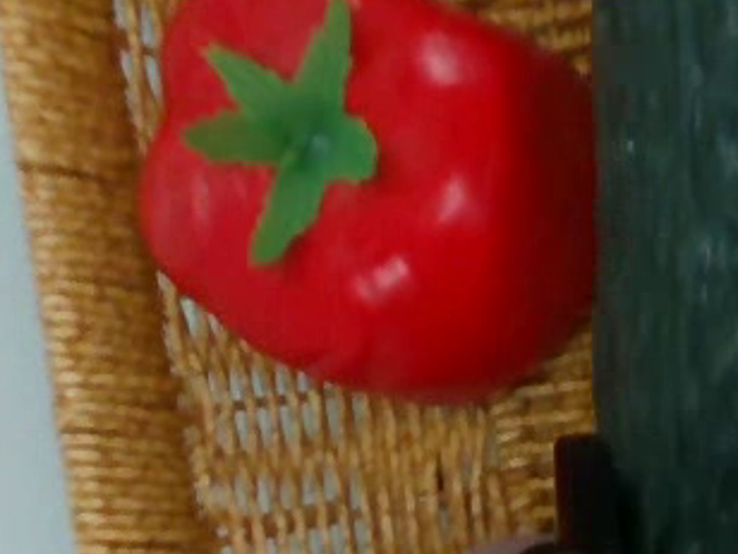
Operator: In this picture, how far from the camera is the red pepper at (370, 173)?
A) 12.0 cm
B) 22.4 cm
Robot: B) 22.4 cm
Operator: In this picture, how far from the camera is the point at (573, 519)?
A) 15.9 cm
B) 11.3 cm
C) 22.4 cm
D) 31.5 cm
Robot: A) 15.9 cm
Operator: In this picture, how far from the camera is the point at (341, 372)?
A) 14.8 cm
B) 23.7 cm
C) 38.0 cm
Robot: B) 23.7 cm
